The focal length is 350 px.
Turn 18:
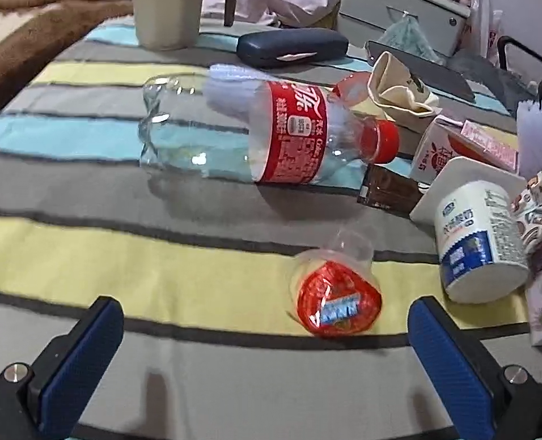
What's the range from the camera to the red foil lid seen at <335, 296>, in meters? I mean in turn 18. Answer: ~0.145m
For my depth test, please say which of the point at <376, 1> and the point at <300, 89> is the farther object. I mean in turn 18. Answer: The point at <376, 1>
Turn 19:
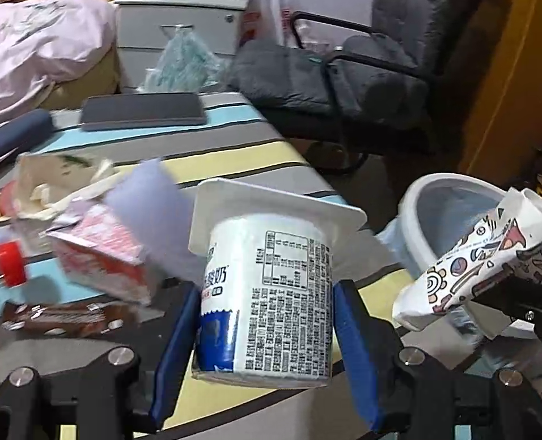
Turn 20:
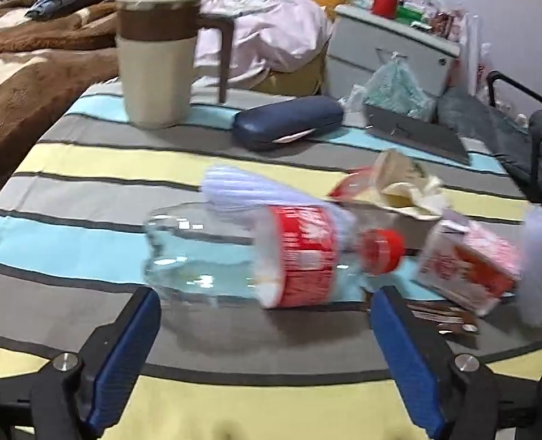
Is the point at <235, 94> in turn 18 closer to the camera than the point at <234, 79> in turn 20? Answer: Yes
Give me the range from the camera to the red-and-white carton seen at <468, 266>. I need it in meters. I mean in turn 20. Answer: ~0.210m
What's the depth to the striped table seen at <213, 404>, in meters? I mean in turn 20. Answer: ~0.158m
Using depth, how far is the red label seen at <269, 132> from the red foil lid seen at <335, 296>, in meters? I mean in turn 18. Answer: ~0.087m
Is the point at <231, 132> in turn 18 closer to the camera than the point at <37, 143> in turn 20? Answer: Yes
